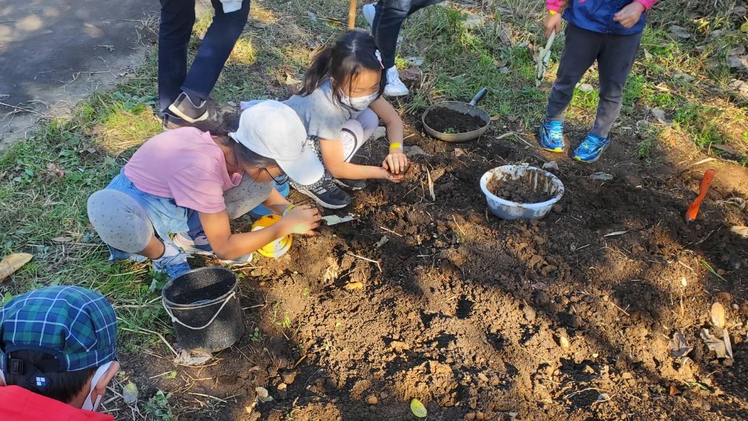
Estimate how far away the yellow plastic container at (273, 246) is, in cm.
324.0
